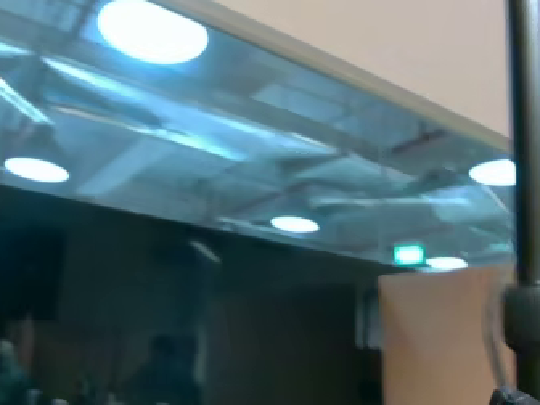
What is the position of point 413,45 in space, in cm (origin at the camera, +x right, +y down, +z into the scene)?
(36.5, -40.1, 140.1)

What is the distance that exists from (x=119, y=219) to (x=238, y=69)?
0.44 m

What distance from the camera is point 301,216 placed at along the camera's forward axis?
4.334 feet

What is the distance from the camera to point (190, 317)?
1042mm

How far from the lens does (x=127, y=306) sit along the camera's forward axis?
97.4 centimetres

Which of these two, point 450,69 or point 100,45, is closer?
point 100,45

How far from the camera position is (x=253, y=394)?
107.6cm

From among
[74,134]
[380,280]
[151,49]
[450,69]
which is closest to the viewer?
[74,134]

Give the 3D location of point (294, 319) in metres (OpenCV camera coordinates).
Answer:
(0.054, 0.267, 1.190)

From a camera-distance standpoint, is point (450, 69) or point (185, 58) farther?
point (450, 69)

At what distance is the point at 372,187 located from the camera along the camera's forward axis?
59.35 inches

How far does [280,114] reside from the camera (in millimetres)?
1328

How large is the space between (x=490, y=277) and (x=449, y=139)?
52.4 cm

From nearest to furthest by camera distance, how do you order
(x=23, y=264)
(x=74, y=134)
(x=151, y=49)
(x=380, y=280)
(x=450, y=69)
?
1. (x=23, y=264)
2. (x=74, y=134)
3. (x=151, y=49)
4. (x=380, y=280)
5. (x=450, y=69)

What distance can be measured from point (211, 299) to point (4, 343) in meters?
0.41

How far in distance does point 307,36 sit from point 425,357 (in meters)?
0.76

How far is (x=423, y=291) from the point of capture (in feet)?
4.02

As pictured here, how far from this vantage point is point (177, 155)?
1173 mm

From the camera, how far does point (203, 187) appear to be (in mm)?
1180

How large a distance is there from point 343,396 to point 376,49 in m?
0.83

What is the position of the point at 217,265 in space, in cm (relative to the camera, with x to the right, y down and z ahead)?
(-11.5, 13.8, 111.7)

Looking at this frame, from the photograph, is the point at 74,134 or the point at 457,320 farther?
the point at 457,320

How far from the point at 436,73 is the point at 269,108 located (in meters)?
0.47
